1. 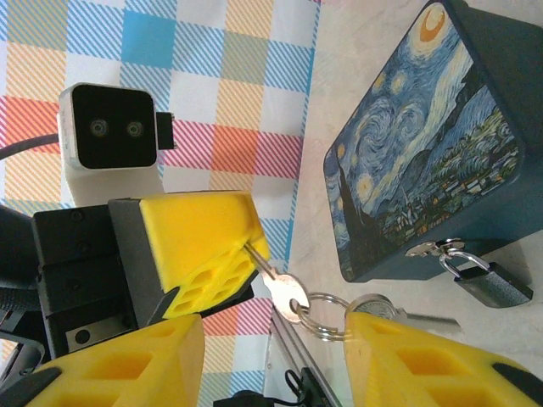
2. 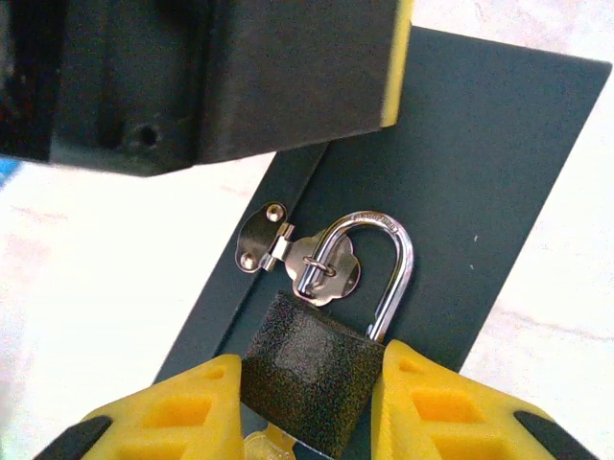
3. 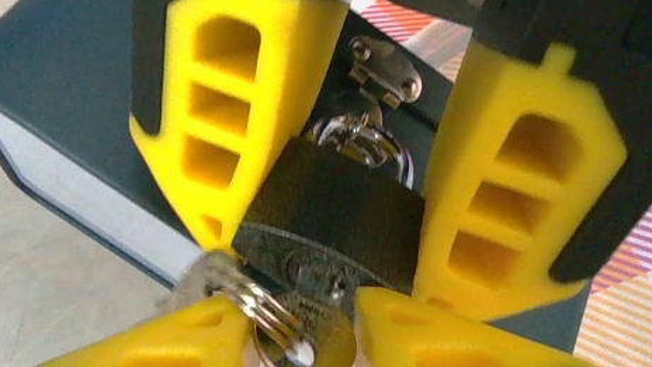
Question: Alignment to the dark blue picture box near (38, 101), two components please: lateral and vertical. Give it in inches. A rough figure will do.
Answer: 2 left and 1 up

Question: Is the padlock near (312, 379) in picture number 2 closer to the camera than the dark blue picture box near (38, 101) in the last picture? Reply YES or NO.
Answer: YES

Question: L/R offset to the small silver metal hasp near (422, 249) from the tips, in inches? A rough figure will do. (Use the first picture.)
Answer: 4 right

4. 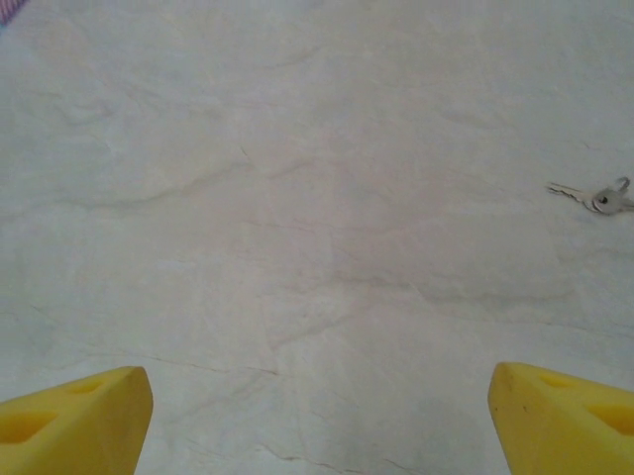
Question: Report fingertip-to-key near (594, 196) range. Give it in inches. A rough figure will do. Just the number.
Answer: 10

